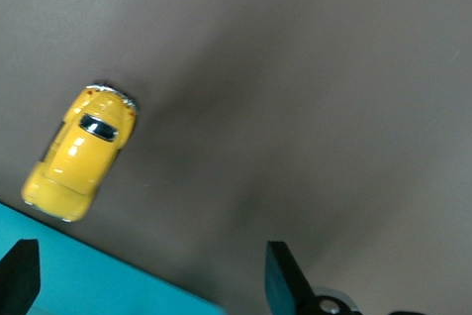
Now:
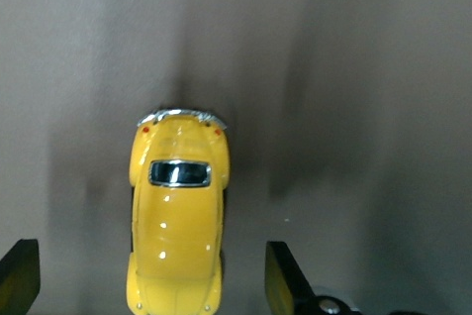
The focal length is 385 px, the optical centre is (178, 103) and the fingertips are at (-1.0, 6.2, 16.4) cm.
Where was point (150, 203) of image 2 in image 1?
[71, 137]
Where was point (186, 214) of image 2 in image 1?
[88, 153]
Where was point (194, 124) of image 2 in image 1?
[120, 103]
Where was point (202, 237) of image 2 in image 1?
[91, 172]
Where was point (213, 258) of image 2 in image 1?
[92, 187]
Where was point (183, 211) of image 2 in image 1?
[88, 150]
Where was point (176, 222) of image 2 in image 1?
[80, 155]
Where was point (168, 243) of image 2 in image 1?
[69, 165]
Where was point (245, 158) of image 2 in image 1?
[142, 138]
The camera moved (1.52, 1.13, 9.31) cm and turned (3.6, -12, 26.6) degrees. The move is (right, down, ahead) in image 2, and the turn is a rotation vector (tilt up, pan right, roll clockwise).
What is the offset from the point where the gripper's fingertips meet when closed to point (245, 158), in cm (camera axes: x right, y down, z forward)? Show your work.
Match in image 1: (142, 138)
Lens distortion: small
Corrected for the turn = (142, 138) rotated by (-3.6, 12, -26.6) degrees = (246, 156)
Disparity in y = 156 − 158 = -2 px, too small to triangulate
Depth by eye ≈ 18.8 cm
Right of the camera = (x − centre x) × depth / focal length = (245 − 178) × 18.8 / 385 = 3.3 cm
Down from the camera = (y − centre y) × depth / focal length = (158 − 103) × 18.8 / 385 = 2.7 cm
From the fingertips = (right, down, depth) − fingertips = (3.3, 2.7, 18.8) − (-1.0, 6.2, 16.4) = (4.3, -3.5, 2.4) cm
Would the fingertips close on that exact spot? no
